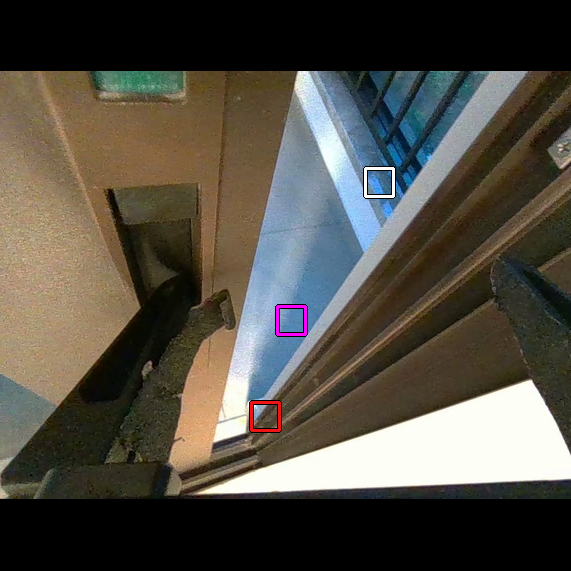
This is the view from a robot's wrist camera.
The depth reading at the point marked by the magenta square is 1.32 m.
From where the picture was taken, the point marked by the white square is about 1.33 m away.
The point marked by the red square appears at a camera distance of 0.83 m.
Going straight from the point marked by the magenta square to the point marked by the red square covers 0.53 m.
